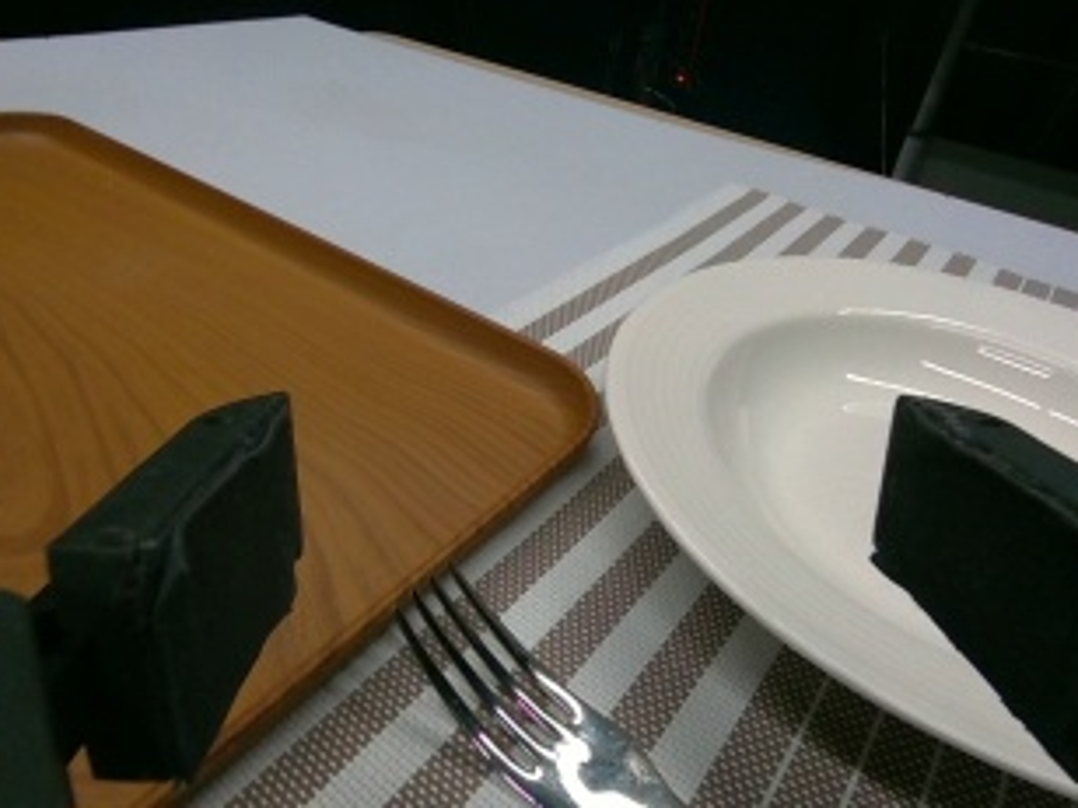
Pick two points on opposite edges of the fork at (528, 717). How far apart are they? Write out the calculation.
True span ≈ 2.2 cm
Edges: (488, 760), (560, 684)
Apparent span = √((560 − 488)² + (760 − 684)²) = 105 px
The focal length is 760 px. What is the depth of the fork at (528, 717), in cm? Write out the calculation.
Distance = focal length × true span / apparent span = 760 × 2.2 / 105 = 15.9 cm
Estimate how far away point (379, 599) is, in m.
0.177
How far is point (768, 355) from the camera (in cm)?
25.2
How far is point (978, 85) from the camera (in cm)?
150.6
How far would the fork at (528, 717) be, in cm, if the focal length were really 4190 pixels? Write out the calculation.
Distance = focal length × true span / apparent span = 4190 × 2.2 / 105 = 87.8 cm
